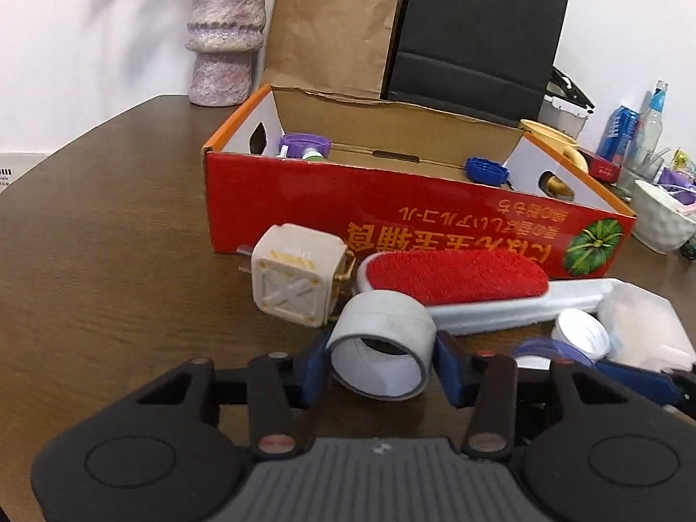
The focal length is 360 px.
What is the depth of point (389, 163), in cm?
40.5
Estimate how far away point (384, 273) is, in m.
0.19
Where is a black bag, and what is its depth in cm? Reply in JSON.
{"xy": [480, 23], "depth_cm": 45.0}
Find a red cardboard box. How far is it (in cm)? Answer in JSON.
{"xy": [391, 186], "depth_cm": 20.1}
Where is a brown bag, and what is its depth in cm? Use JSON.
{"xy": [333, 12], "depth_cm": 47.2}
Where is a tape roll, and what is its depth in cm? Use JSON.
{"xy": [365, 349], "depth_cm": 14.8}
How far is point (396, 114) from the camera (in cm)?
39.6
